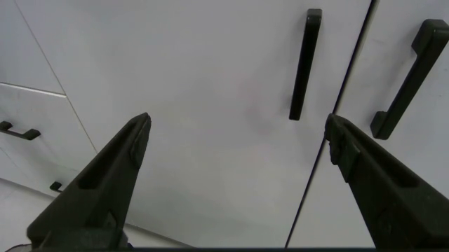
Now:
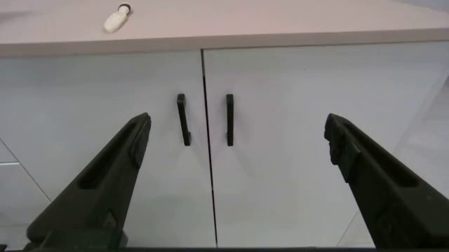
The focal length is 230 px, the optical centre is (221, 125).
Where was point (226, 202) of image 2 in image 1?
[313, 225]
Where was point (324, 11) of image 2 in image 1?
out of view
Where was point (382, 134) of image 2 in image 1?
out of view
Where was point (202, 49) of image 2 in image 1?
out of view
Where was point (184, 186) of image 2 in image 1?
[260, 185]
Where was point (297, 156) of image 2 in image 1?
out of view
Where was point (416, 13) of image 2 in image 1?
out of view
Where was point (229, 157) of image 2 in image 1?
hidden
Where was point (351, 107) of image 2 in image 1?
out of view
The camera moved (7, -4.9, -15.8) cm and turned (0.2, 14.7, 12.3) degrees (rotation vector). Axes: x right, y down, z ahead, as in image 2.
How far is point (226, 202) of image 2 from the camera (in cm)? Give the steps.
Same point in image 1: (313, 225)
Lens distortion: small
Corrected for the turn = (313, 225) rotated by (-0.2, -14.7, -12.3) degrees = (268, 204)
Parallax in x = 268 - 226 = 42 px
Pixels from centre = 268 - 221 = 47 px
Depth = (focal length * move right - pixels from centre * move ahead) / parallax = (230 * 7 - 47 * (-15.8)) / 42 = (1610 - (-742.6)) / 42 = 2352.6 / 42 = 56.0 cm
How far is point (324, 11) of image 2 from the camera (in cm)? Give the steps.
Same point in image 1: out of view, so can't triangulate
Estimated depth ≈ 34.8 cm
